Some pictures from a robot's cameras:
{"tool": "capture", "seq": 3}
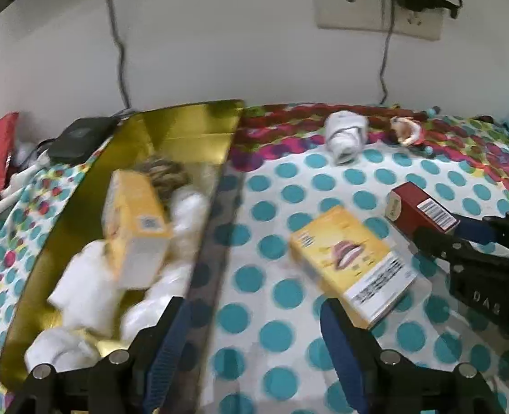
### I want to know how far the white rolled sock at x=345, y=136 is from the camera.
271mm.

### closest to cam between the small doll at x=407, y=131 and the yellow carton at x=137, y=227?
The yellow carton.

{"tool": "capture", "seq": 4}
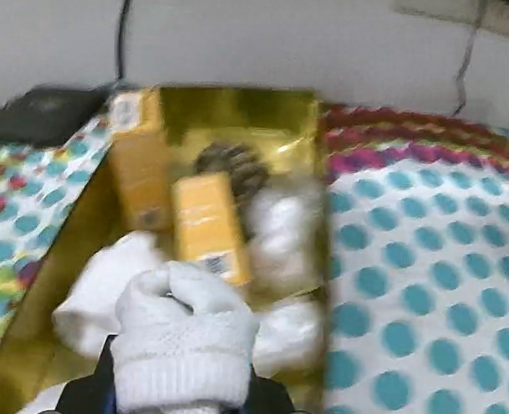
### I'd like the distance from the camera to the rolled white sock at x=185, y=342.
91mm.

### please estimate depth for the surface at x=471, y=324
226mm.

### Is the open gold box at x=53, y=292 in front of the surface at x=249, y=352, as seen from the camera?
No.

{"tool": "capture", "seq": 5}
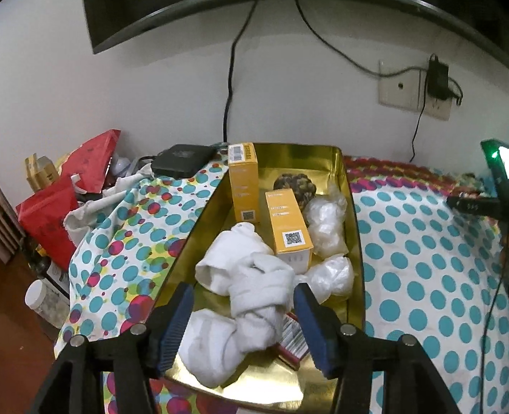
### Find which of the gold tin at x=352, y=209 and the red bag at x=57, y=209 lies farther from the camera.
The red bag.

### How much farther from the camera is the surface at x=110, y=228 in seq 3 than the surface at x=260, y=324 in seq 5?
75mm.

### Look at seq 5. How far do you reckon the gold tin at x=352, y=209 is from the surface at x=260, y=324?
146mm.

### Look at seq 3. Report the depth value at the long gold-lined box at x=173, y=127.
333mm.

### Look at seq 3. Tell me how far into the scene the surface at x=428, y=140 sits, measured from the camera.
299mm.

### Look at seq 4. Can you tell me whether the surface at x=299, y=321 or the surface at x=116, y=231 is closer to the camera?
The surface at x=299, y=321.

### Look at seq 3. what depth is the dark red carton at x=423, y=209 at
186mm.

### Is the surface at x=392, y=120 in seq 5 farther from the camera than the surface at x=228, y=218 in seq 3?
Yes.

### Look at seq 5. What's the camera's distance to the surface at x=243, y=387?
131mm.

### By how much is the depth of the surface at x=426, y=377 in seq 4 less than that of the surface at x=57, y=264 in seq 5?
110mm.

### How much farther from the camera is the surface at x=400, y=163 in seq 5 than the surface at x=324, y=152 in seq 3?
71mm.

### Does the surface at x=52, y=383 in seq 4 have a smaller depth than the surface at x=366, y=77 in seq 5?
Yes.

